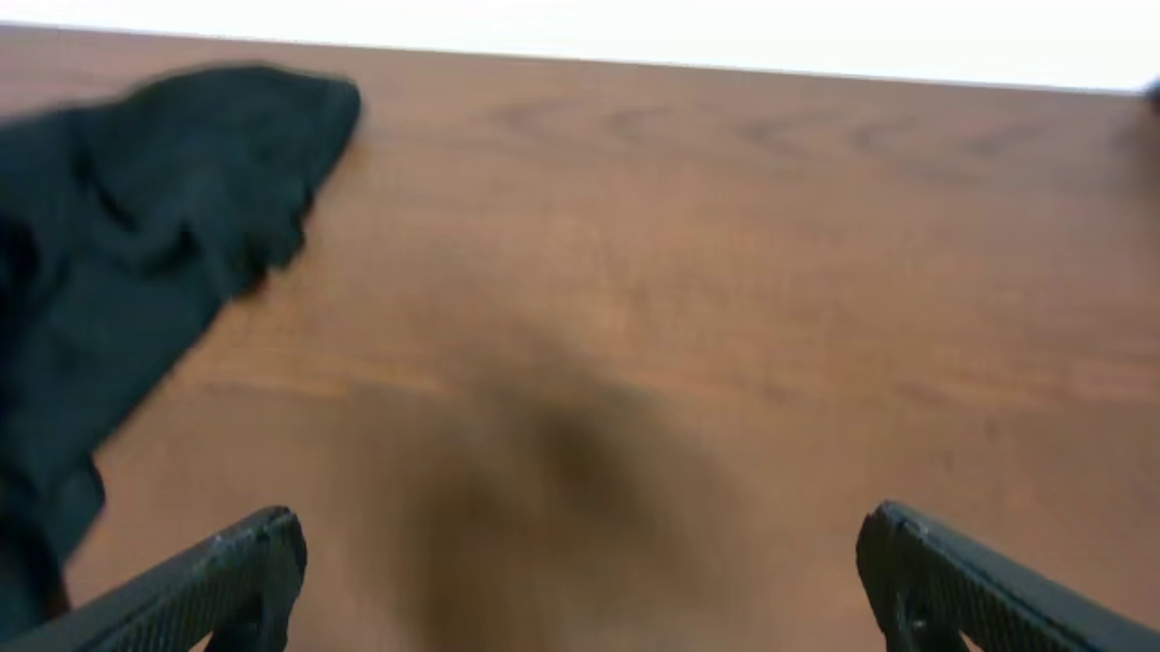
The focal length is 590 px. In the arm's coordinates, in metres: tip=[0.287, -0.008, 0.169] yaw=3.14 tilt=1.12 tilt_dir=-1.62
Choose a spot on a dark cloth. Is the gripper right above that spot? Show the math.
Dark cloth: at (158, 182)
Where the gripper would land: below the picture
Offset right in the picture ≈ -0.238 m
Offset up in the picture ≈ 0.248 m
Picture right, in the arm's axes = (cos(yaw), sin(yaw)) = (cos(3.14), sin(3.14)) = (-1.000, 0.002)
Picture up, in the arm's axes = (-sin(yaw), cos(yaw)) = (-0.002, -1.000)
Move = offset right × picture right + offset up × picture up = -0.238 × (-1.000, 0.002) + 0.248 × (-0.002, -1.000) = (0.238, -0.248) m
New position = tip + move = (0.287, -0.008) + (0.238, -0.248) = (0.525, -0.256) m
Length of the move = √(0.238² + (-0.248)²) = 0.344 m
Lined up (within 0.02 m)? 0.344 ≥ 0.02, so no
